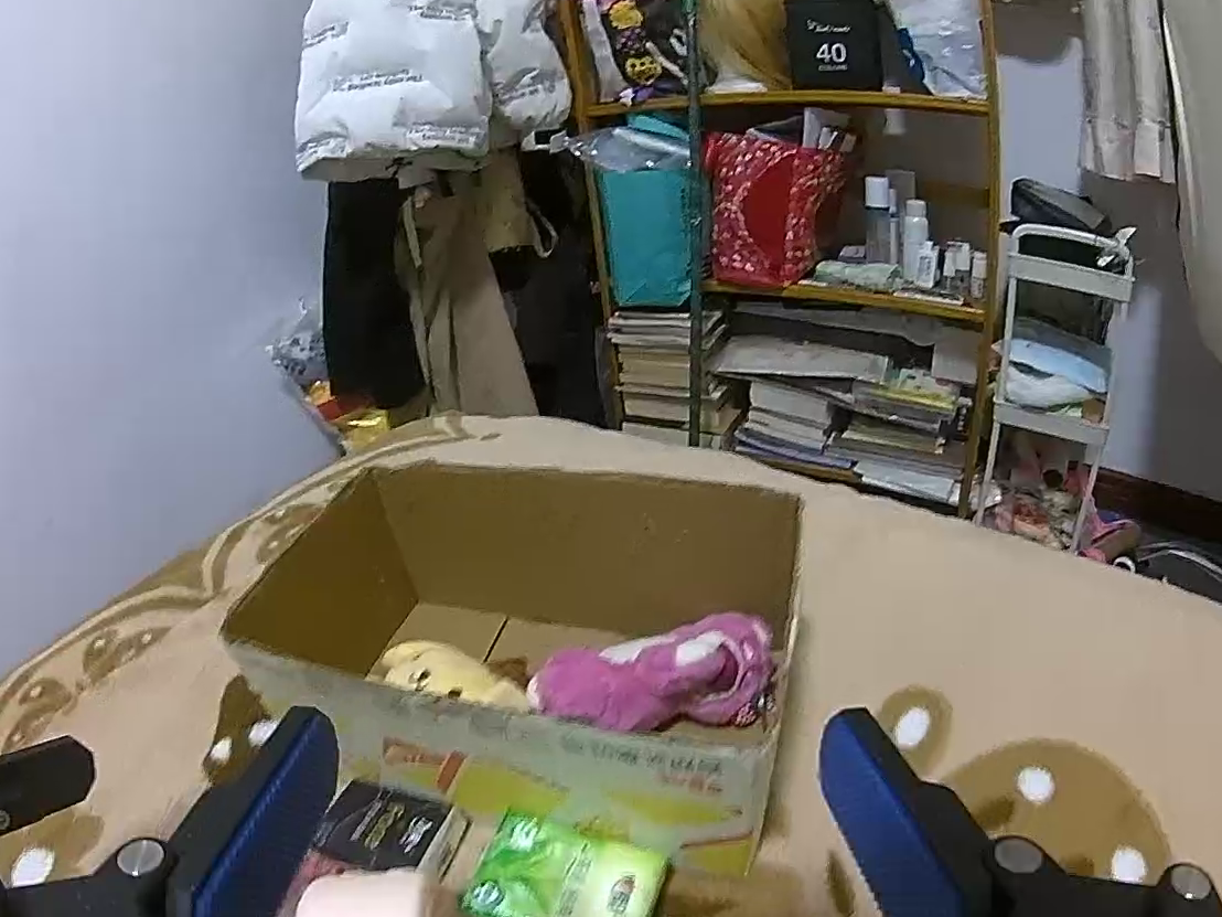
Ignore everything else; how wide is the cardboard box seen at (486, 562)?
Around 17.4cm

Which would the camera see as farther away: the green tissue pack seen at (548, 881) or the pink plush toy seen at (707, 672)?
The pink plush toy

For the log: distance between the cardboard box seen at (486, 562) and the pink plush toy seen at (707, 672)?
Around 15.6cm

